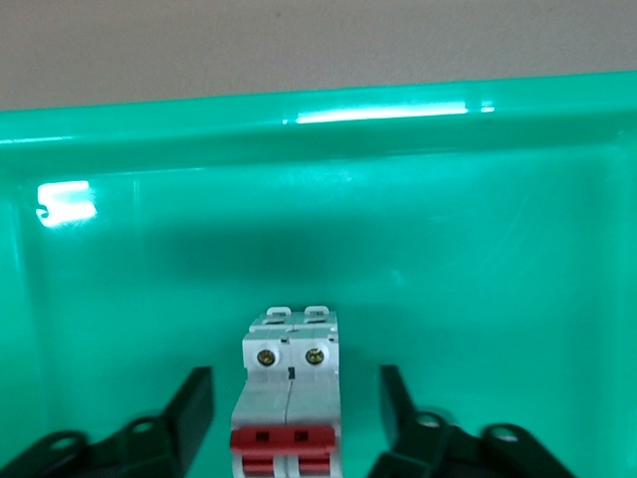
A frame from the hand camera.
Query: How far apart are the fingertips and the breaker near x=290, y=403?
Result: approximately 0.035 m
